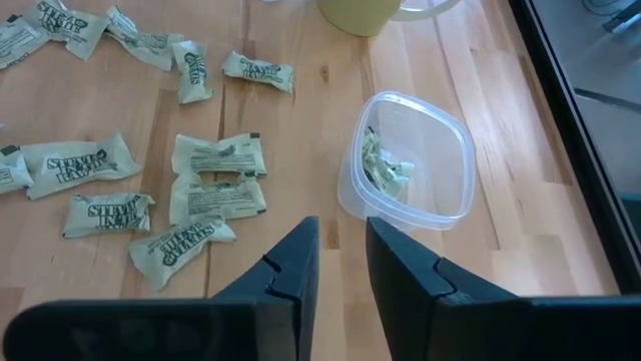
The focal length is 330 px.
If the cup were picked up and set down at the packet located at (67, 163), it would have traveled across the image to the left.
With the cup as reference, camera depth of the packet: closer.
Sliding the cup over to the packet would move it in the image in this vertical direction: down.
